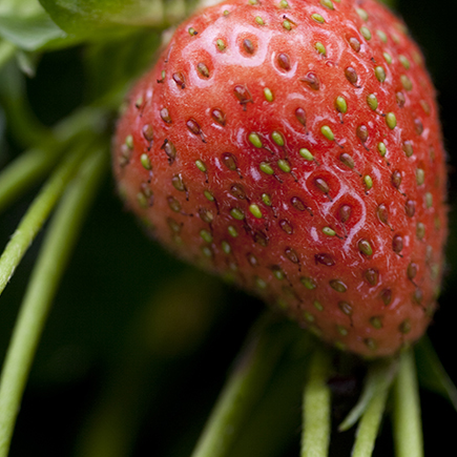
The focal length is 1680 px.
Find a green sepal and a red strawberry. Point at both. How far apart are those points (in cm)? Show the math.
Green sepal: at (95, 5), depth: about 14.5 cm
Red strawberry: at (296, 160), depth: about 14.3 cm
Difference across the image: about 2.2 cm
Depth difference = 14.5 - 14.3 = 0.2 cm
Total distance = sqrt(difference across the image^2 + depth difference^2) = sqrt(2.2^2 + 0.2^2) = 2.2 cm
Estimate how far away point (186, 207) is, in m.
0.148
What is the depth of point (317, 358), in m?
0.151
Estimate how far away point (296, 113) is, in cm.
14.2
